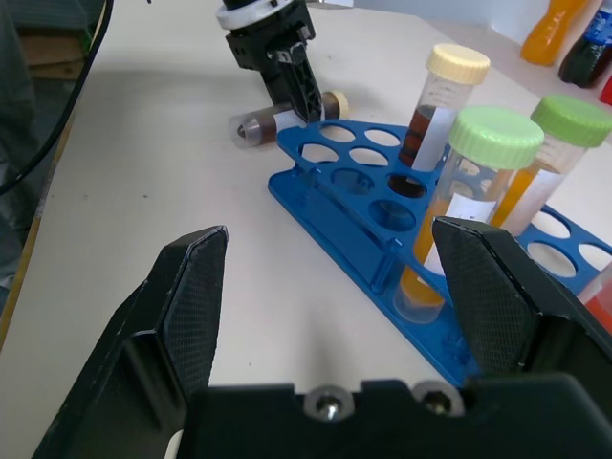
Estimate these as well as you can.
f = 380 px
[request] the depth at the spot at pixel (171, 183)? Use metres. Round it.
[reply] The spot at pixel (171, 183) sits about 0.26 m away.
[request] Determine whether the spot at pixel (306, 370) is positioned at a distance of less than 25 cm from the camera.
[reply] yes
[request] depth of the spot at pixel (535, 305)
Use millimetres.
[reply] It's 63 mm away.
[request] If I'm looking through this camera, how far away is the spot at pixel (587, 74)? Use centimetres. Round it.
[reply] 63 cm or so.
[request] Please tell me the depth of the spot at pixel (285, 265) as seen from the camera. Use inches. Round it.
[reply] It's roughly 9 in from the lens.
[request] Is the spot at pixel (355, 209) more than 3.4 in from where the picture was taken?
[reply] yes
